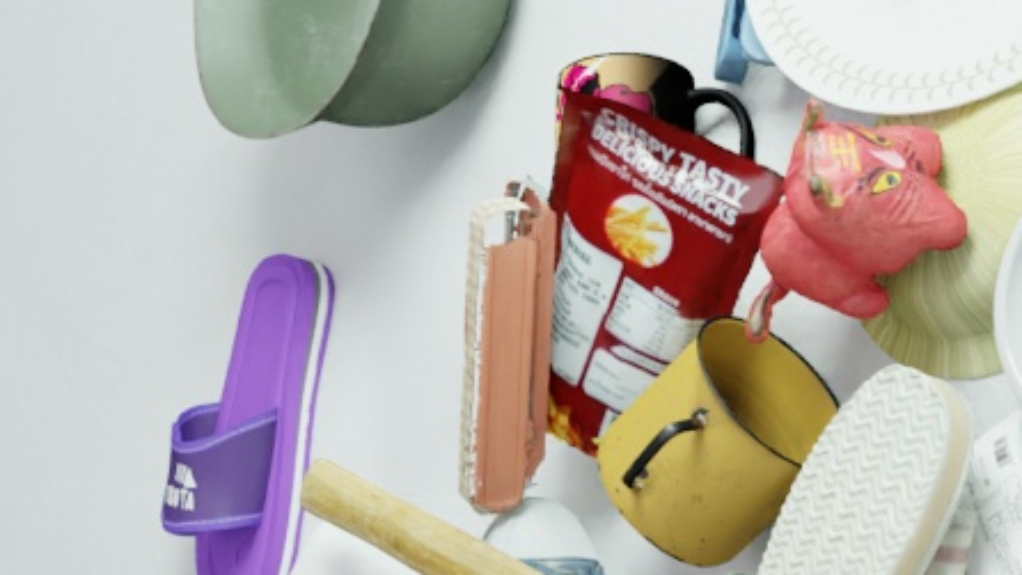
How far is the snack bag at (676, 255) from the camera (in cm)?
114.4
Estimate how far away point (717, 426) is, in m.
1.04
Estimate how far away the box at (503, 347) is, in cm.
115.6
